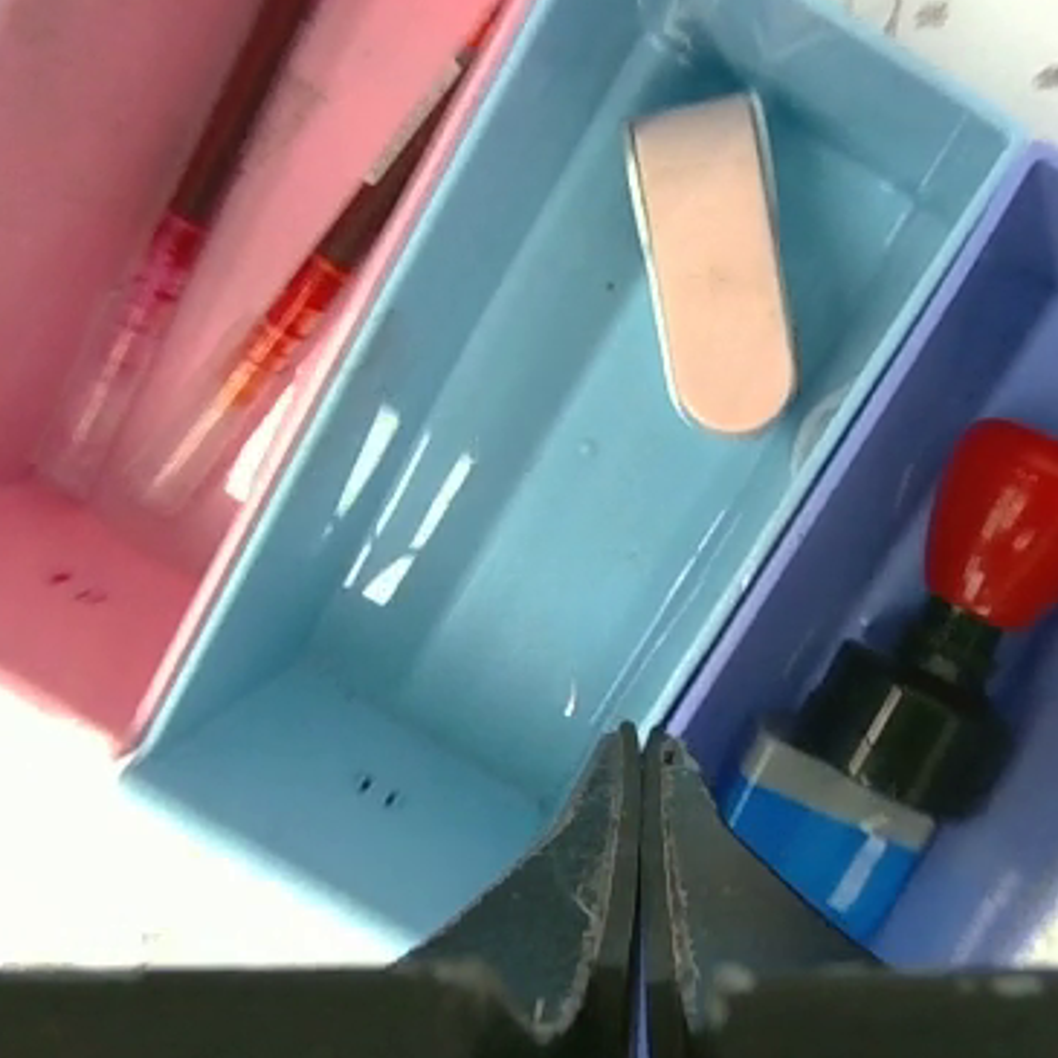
Give the depth of the pale pink eraser at pixel (700,166) relative to the camera. 20.5 cm
the pale pink eraser at pixel (700,166), width 2.3 cm
how long the pale pink eraser at pixel (700,166) in real life 6.1 cm
